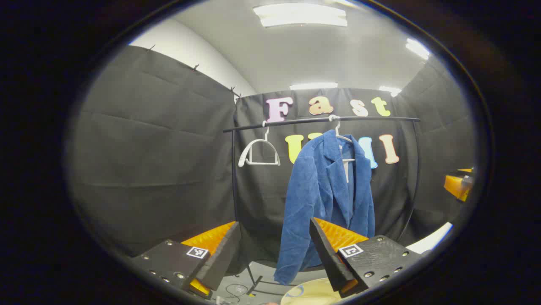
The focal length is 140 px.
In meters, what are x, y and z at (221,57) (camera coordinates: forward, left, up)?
(1.540, 0.790, 1.781)

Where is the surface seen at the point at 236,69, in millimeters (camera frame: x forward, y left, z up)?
(2074, 656, 1867)

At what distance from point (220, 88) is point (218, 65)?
29.74 inches

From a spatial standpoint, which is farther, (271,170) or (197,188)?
(271,170)

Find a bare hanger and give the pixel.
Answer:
(258, 150)

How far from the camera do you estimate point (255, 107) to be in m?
1.363

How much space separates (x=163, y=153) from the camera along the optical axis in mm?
617

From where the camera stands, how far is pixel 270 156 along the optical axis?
1.181m

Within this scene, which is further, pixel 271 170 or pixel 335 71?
pixel 335 71

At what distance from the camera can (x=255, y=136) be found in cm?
126.3

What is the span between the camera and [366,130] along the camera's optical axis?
0.995m

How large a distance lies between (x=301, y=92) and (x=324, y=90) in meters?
0.268

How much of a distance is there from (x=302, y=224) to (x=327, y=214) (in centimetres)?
10.3

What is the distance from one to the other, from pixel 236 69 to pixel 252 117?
169.8cm

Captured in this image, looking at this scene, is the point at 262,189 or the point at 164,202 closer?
the point at 164,202

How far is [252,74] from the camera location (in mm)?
2340

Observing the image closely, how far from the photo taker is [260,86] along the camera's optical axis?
283.2 cm

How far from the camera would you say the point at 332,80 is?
2.405m
